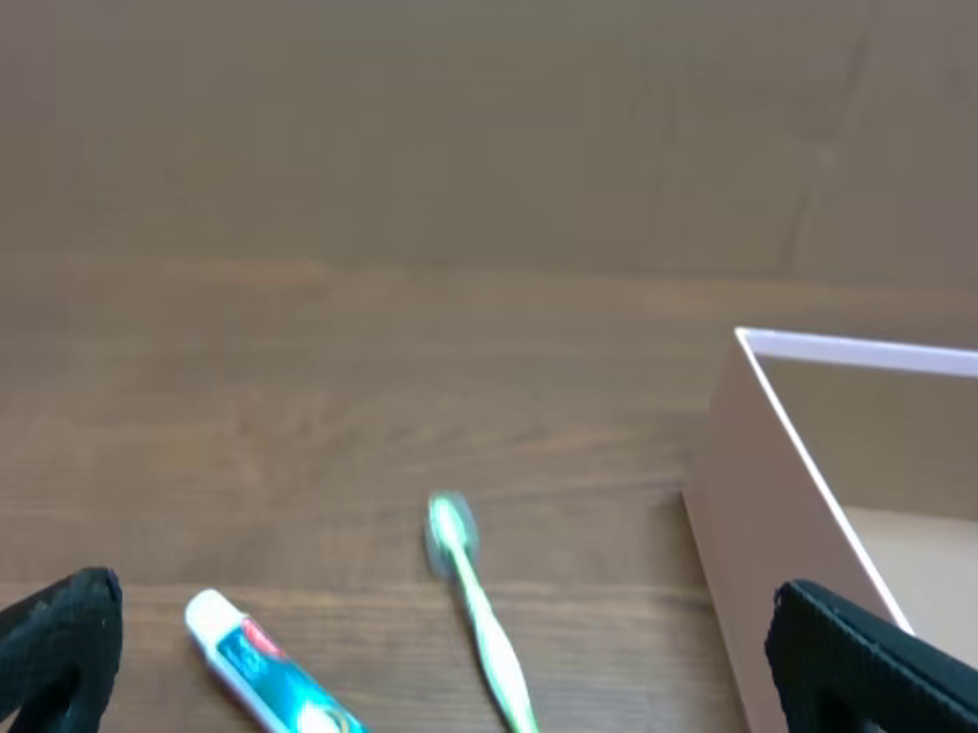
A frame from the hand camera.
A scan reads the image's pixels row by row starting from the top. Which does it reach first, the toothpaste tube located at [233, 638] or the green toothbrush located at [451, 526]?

the green toothbrush

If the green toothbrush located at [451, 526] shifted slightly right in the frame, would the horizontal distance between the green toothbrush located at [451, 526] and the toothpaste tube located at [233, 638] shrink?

no

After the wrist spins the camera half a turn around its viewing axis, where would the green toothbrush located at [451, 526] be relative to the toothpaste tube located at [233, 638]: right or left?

left

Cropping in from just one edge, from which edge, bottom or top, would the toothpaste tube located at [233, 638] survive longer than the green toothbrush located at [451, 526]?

top

